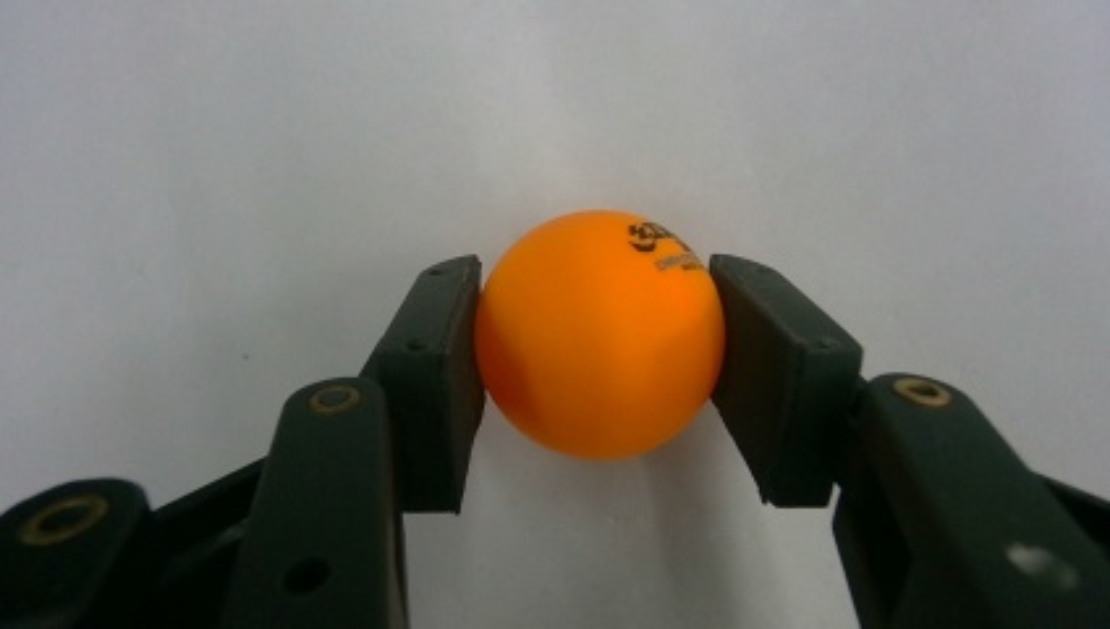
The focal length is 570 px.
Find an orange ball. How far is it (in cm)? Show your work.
Pixel: (598, 326)
Edges: (512, 247), (688, 423)
Apparent size = sqrt((688 - 512)**2 + (423 - 247)**2) = 249 px
Physical size ~ 4.0 cm
Distance from the camera = focal length * physical size / apparent size = 570 * 4.0 / 249 = 9.2 cm
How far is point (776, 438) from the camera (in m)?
0.078
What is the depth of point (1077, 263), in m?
0.115
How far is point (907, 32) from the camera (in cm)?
12.0
